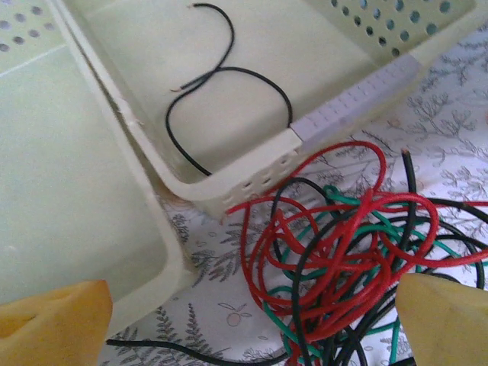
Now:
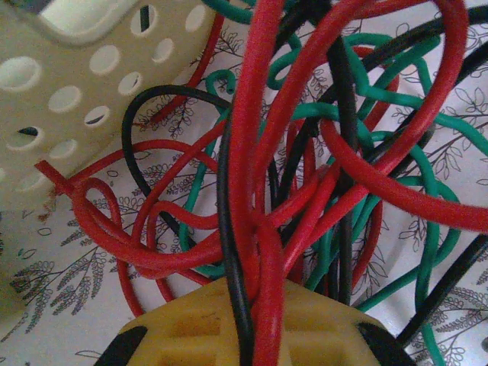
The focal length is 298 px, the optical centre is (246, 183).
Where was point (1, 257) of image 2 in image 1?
[187, 243]
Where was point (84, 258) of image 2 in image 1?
[231, 252]
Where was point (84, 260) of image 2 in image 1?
[231, 253]
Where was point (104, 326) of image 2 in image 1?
[237, 292]
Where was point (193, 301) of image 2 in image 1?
on the gripper
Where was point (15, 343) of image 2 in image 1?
[185, 291]
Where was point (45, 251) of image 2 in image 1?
[210, 244]
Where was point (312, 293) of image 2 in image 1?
on the gripper
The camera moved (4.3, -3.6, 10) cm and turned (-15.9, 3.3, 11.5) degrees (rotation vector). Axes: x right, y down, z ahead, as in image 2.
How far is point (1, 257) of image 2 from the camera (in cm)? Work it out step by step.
In image 1: (187, 243)
Lens distortion: small
With the camera's turn undone = (187, 243) rotated by (15.9, -3.3, -11.5) degrees = (175, 172)
Shift in x = 175 − 1 = 174 px
Pixels from centre = 175 − 246 = -71 px
Depth = (focal length × move right − pixels from centre × move ahead) / shift = (298 × 4.3 − (-71) × 10) / 174 = (1281.4 − (-710)) / 174 = 1991.4 / 174 = 11.4 cm
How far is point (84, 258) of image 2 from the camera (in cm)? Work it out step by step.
In image 1: (231, 252)
Lens distortion: small
With the camera's turn undone = (231, 252) rotated by (15.9, -3.3, -11.5) degrees = (220, 172)
Shift in x = 220 − 84 = 136 px
Pixels from centre = 220 − 246 = -26 px
Depth = (focal length × move right − pixels from centre × move ahead) / shift = (298 × 4.3 − (-26) × 10) / 136 = (1281.4 − (-260)) / 136 = 1541.4 / 136 = 11.3 cm
